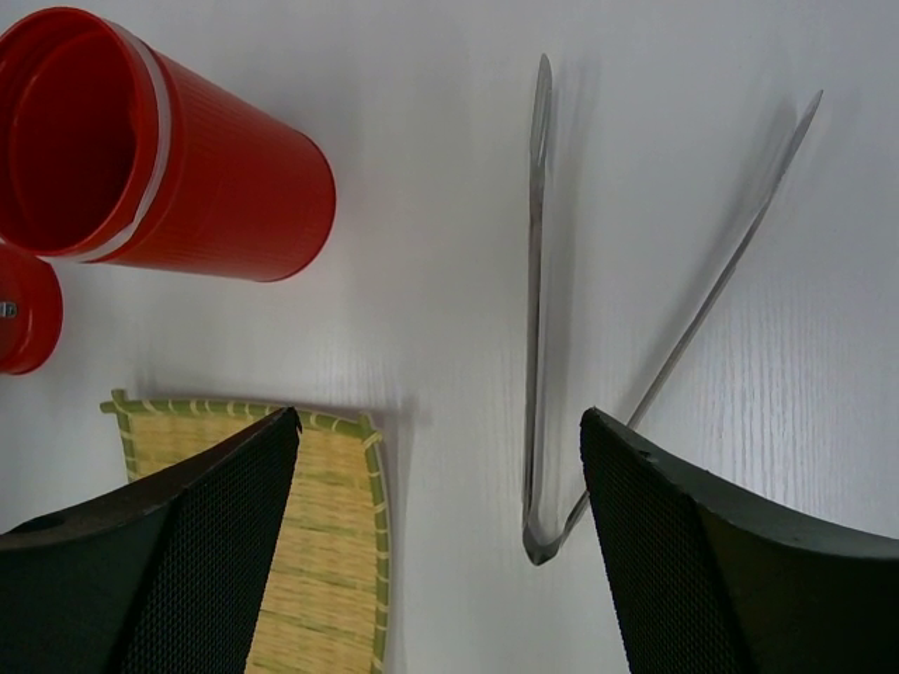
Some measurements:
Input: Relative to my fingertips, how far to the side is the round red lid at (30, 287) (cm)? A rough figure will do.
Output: It's 32cm to the left.
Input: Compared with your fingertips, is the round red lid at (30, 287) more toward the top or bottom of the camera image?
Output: The round red lid at (30, 287) is nearer the top of the camera image than the fingertips.
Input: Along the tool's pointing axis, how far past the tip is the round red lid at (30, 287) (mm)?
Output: The round red lid at (30, 287) is 225mm ahead.
